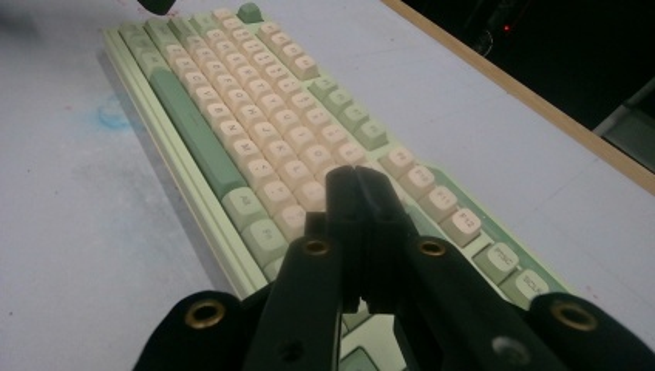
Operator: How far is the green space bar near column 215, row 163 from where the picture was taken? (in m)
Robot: 0.192 m
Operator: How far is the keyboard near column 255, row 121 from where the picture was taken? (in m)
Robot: 0.223 m
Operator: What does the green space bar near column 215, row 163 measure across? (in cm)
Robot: 1.8 cm
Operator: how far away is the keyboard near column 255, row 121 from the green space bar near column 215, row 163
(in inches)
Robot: 1.8 in
